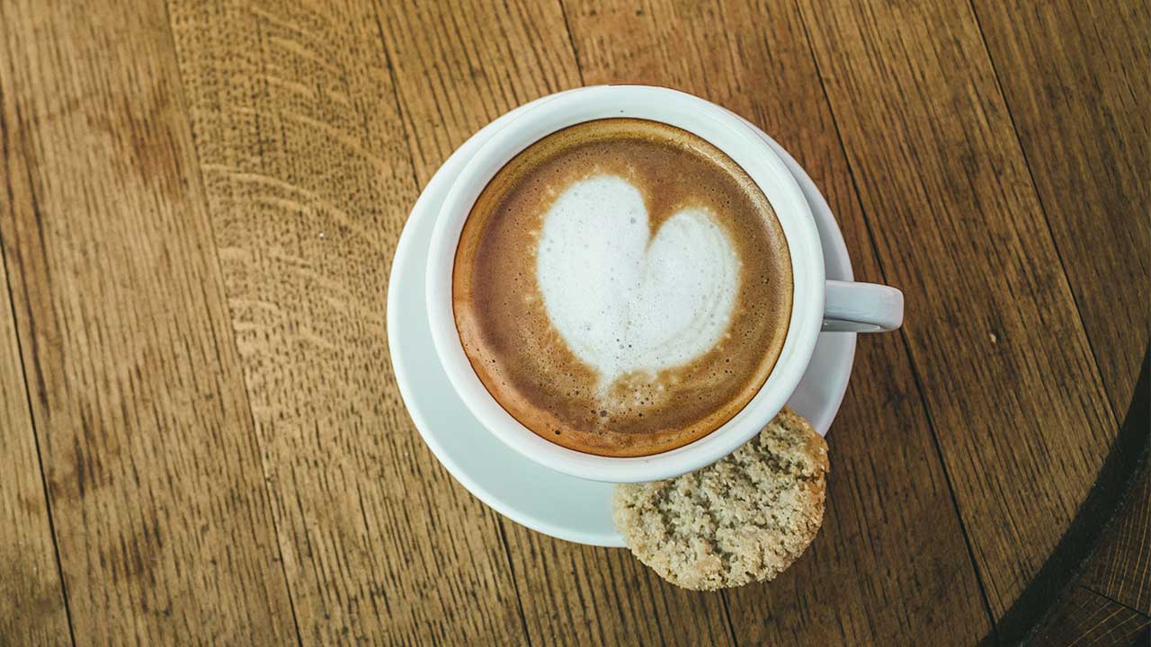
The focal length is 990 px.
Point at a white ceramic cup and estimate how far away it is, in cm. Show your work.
Location: (792, 220)
Opposite edges: (432, 241), (903, 316)
Size in pixels = sqrt((903 - 432)**2 + (316 - 241)**2) = 477 px
Real size ~ 13.0 cm
Distance = focal length * real size / size in pixels = 990 * 13.0 / 477 = 27.0 cm
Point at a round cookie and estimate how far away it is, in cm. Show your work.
Location: (732, 511)
Opposite edges: (636, 555), (826, 465)
Size in pixels = sqrt((826 - 636)**2 + (555 - 465)**2) = 210 px
Real size ~ 6.2 cm
Distance = focal length * real size / size in pixels = 990 * 6.2 / 210 = 29.2 cm
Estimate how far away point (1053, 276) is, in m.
0.347
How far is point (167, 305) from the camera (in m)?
0.353
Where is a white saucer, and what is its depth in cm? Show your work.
Location: (497, 459)
Opposite edges: (401, 394), (853, 356)
Size in pixels = sqrt((853 - 401)**2 + (394 - 356)**2) = 454 px
Real size ~ 13.8 cm
Distance = focal length * real size / size in pixels = 990 * 13.8 / 454 = 30.1 cm
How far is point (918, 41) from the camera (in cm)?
35.6
